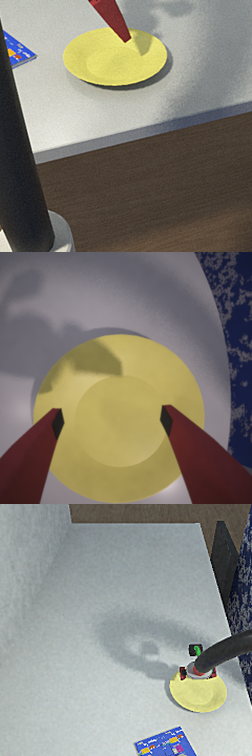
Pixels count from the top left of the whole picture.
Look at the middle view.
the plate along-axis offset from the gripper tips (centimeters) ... 4.7
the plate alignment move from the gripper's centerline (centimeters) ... 0.7 to the right, then 3.3 down
